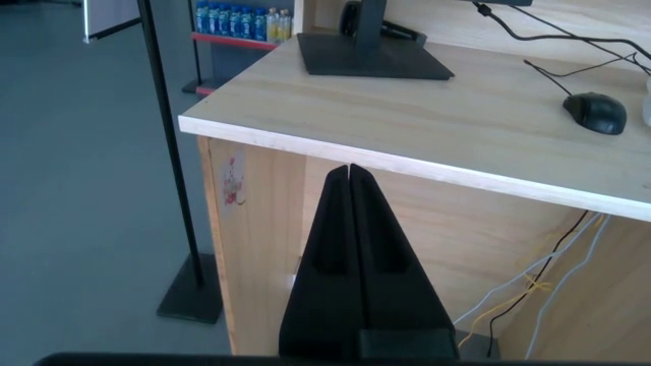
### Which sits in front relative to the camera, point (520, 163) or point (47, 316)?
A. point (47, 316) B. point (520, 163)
B

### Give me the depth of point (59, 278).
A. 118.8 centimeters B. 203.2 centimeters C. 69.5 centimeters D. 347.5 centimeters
A

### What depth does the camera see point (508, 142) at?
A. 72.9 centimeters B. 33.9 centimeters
B

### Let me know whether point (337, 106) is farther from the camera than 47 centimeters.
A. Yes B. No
B

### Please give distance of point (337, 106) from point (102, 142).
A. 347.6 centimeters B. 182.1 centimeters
B

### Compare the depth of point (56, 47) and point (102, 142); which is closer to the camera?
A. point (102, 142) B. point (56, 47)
A

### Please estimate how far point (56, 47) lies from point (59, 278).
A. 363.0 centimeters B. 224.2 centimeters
B

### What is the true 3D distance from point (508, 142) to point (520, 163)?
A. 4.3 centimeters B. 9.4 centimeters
A

